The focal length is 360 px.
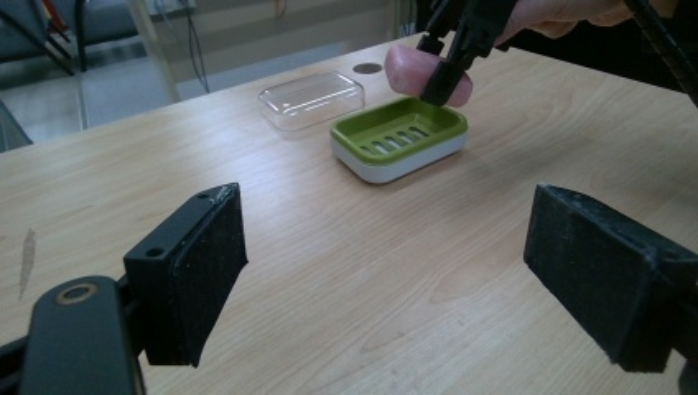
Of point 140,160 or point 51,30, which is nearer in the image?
point 140,160

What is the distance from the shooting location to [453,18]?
1.120 ft

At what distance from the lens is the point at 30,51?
2.18 meters

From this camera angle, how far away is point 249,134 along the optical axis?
17.51 inches

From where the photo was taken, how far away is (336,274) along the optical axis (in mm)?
276

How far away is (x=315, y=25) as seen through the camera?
1454mm

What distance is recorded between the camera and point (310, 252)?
29.4cm

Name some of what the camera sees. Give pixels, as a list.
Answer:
- green soap dish (399, 139)
- clear lid (310, 99)

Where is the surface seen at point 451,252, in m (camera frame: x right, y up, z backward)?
(0.081, -0.043, -0.283)

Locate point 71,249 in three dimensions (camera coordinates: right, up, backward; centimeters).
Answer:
(-24.9, -4.6, -31.7)

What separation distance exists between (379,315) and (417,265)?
51 millimetres

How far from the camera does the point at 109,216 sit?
1.140 ft

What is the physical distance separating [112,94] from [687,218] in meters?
2.65

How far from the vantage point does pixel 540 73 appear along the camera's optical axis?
524 mm

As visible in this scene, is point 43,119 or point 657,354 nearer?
point 657,354

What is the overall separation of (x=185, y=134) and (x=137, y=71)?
2477 millimetres

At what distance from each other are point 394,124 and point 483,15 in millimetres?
155

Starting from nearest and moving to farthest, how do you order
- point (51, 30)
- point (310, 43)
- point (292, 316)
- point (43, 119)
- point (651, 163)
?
1. point (292, 316)
2. point (651, 163)
3. point (310, 43)
4. point (43, 119)
5. point (51, 30)
